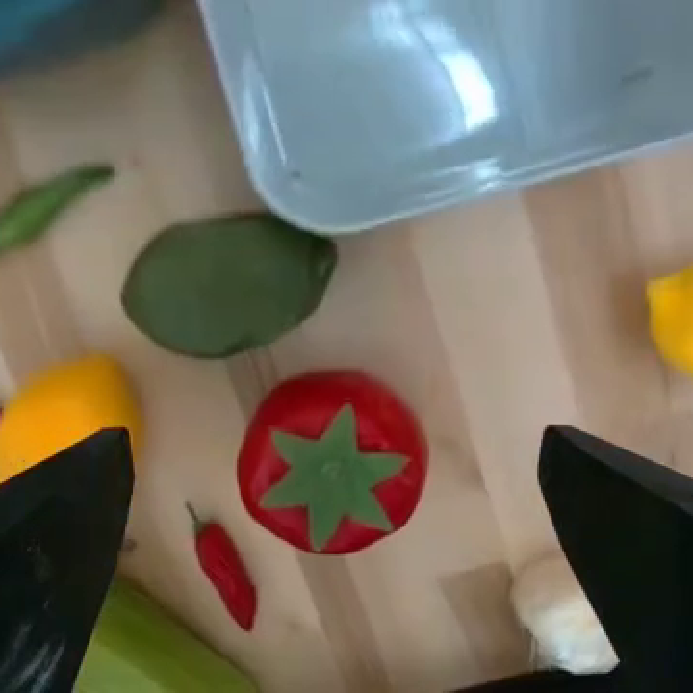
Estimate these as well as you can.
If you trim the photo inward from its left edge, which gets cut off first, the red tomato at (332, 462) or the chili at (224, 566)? the chili
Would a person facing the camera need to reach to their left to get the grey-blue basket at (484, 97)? yes
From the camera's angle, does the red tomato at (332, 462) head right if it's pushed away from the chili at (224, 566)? yes
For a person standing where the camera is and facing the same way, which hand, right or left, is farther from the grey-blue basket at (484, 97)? left
